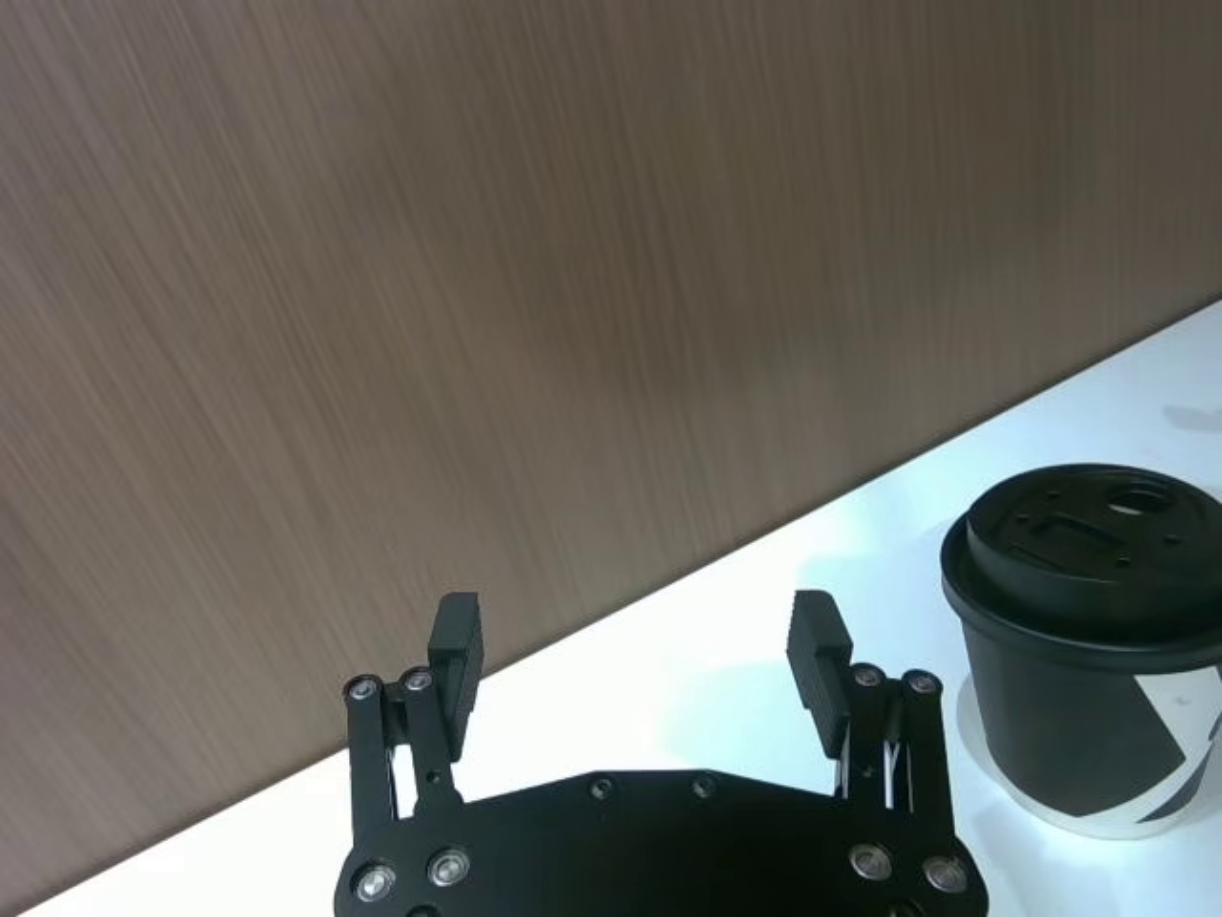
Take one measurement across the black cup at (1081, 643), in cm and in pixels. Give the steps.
Real size ≈ 12.3 cm
Edges: (1081, 465), (1081, 831)
Apparent size = 831 − 465 = 366 px
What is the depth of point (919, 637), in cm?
35.9
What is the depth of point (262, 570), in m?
0.35
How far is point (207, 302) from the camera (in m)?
0.31
